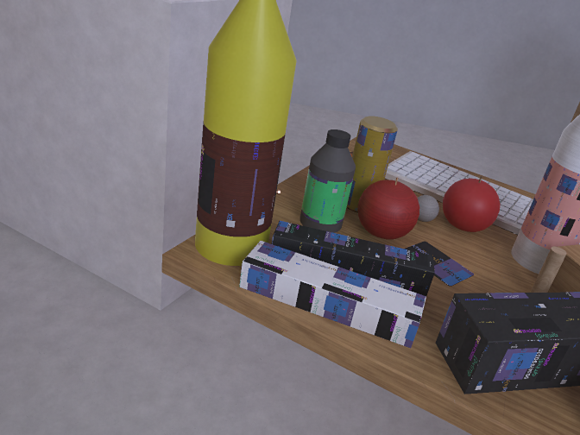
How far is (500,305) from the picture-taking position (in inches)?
19.78

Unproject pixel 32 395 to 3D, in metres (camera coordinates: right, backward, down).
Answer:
(-0.693, -1.463, 0.481)

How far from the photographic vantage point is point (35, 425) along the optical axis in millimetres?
1387

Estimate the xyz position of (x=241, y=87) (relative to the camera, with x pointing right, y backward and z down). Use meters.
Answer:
(-0.046, -0.505, -0.124)

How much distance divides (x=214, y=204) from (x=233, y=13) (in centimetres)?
19.7

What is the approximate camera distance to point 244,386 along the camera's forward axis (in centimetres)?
158.4

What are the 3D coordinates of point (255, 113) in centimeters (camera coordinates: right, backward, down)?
(-3.4, -51.9, -10.2)

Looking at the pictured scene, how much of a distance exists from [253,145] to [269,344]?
130.8 cm

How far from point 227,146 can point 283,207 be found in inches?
8.78

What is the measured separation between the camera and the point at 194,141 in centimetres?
161.2

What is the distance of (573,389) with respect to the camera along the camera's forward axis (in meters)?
0.514

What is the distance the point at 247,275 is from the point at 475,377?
251 mm

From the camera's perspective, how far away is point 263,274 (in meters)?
0.558

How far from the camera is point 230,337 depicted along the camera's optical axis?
175.3 cm

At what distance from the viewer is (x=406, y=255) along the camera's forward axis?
1.959ft

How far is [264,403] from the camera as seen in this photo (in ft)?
5.050
